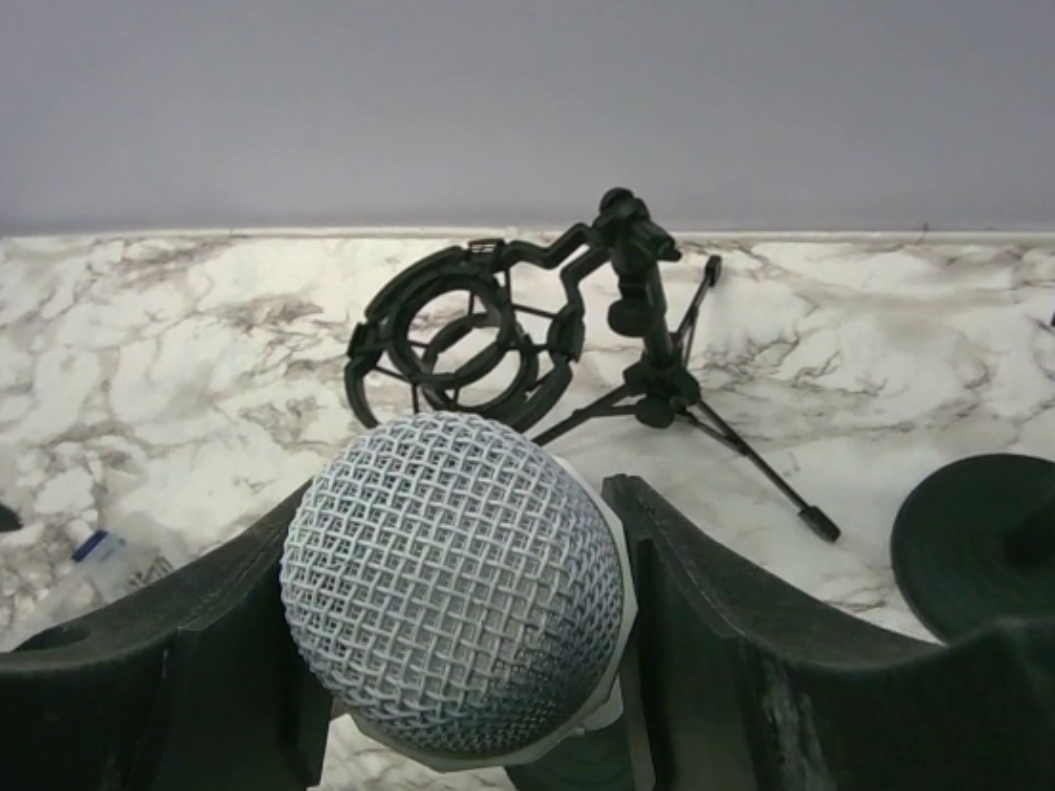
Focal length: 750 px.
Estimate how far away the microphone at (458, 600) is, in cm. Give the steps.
Real size ≈ 4.6 cm
Endpoints: (426, 412), (487, 764)
Size in the image = sqrt((487 - 426)^2 + (764 - 412)^2) = 357 px
Distance from the camera = focal length * real size / size in the image = 750 * 4.6 / 357 = 9.7 cm
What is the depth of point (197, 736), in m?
0.074
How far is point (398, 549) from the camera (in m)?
0.092
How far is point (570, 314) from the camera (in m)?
0.286
